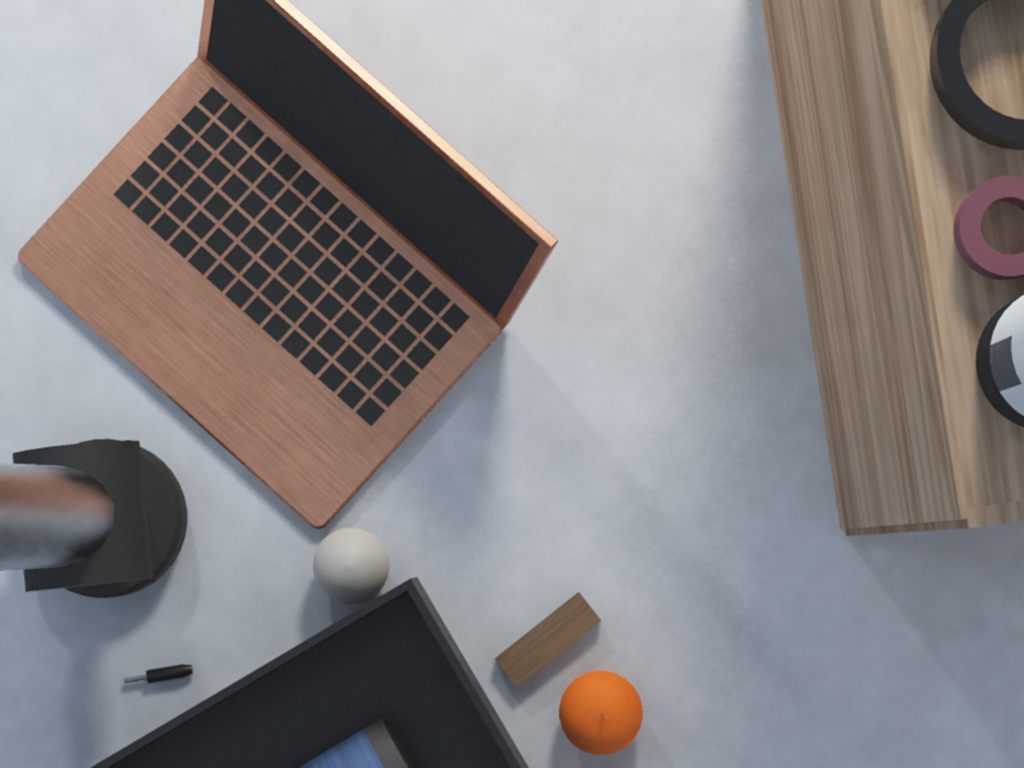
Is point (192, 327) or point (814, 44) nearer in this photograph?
point (814, 44)

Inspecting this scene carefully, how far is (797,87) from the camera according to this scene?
1707mm

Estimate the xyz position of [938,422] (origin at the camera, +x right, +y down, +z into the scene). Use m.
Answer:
(0.239, 0.022, 1.345)

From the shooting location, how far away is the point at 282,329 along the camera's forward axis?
5.922 feet

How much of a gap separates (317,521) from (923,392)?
0.574 metres

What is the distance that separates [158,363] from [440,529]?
246 millimetres

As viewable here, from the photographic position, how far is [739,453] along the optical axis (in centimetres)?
181.1

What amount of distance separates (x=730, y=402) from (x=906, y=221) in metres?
0.473

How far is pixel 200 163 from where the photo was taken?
1.814 m

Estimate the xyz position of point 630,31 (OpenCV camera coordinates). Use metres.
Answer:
(0.091, -0.270, 1.834)

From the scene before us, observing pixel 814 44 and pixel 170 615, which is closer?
pixel 814 44

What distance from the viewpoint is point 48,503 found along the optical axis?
153.9cm

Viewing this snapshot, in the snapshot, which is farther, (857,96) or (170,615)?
(170,615)

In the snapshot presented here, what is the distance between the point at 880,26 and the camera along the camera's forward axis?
4.434 feet

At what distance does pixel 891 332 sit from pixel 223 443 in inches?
22.37

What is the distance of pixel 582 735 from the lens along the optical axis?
1745mm

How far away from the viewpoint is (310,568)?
1.805 m
